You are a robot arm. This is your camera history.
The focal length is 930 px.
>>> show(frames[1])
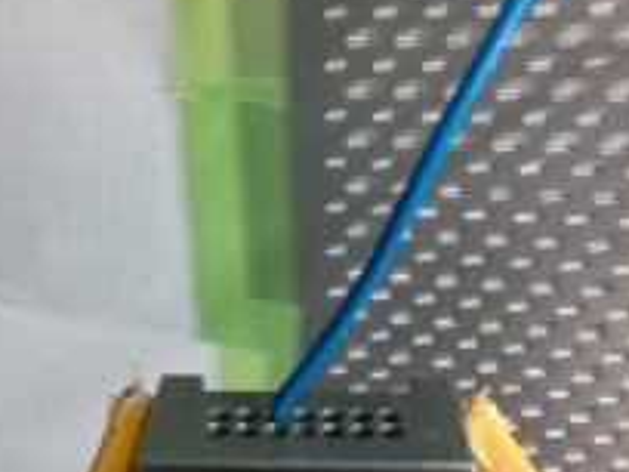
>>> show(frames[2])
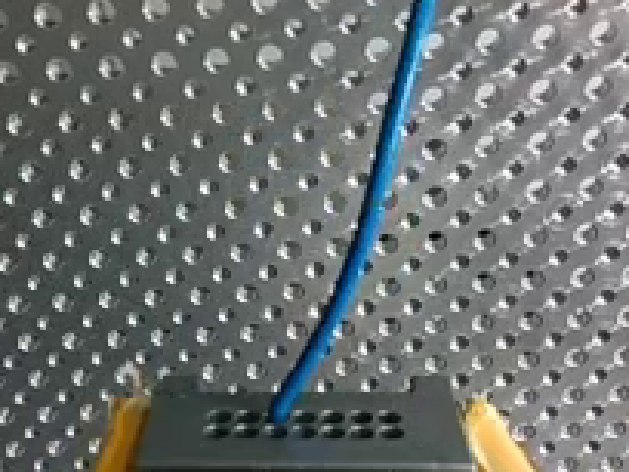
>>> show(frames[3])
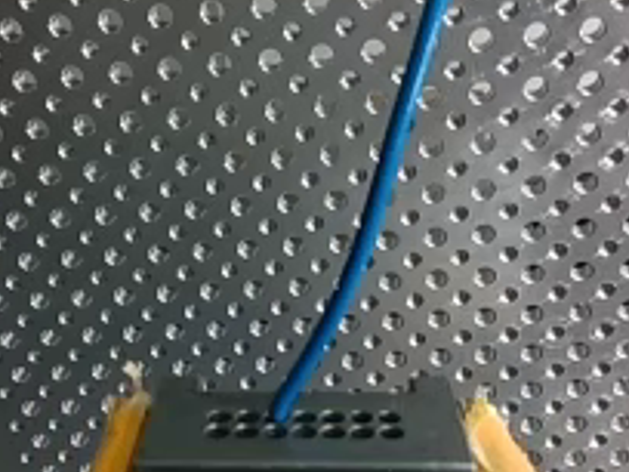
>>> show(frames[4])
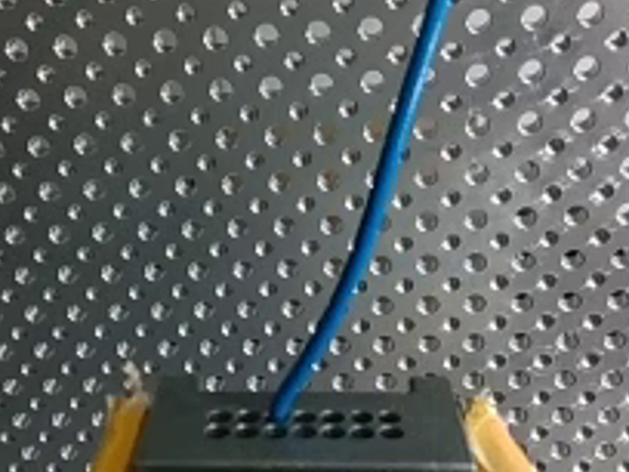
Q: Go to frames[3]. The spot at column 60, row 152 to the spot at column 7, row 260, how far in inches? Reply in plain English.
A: Straight-line distance, the spot at column 60, row 152 to the spot at column 7, row 260: 2.4 inches.
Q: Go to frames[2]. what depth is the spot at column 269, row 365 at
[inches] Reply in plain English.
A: The range from the camera to the spot at column 269, row 365 is 16.2 inches.
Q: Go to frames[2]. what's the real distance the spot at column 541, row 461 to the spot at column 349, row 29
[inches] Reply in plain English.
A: From the spot at column 541, row 461 to the spot at column 349, row 29 it is 8.7 inches.
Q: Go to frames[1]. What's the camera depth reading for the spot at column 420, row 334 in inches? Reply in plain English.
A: Looking through the camera, the spot at column 420, row 334 is about 16.3 inches away.
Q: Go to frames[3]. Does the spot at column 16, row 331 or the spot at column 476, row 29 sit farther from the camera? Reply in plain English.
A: Seen from the camera, of the spot at column 16, row 331 and the spot at column 476, row 29 the further one is the spot at column 16, row 331.
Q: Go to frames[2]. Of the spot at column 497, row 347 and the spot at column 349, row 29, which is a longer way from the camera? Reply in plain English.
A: Of the pair the spot at column 497, row 347 and the spot at column 349, row 29, the one farther out is the spot at column 497, row 347.
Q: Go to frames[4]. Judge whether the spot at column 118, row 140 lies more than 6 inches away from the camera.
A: yes
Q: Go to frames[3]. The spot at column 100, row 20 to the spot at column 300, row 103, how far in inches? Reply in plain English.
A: The 3D distance between the spot at column 100, row 20 and the spot at column 300, row 103 comes to 3.3 inches.
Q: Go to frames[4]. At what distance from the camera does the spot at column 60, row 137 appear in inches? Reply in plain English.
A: The photo places the spot at column 60, row 137 at a depth of 15.2 inches.
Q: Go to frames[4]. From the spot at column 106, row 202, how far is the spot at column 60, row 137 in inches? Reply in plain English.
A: The vector from the spot at column 106, row 202 to the spot at column 60, row 137 has a length of 1.3 inches.
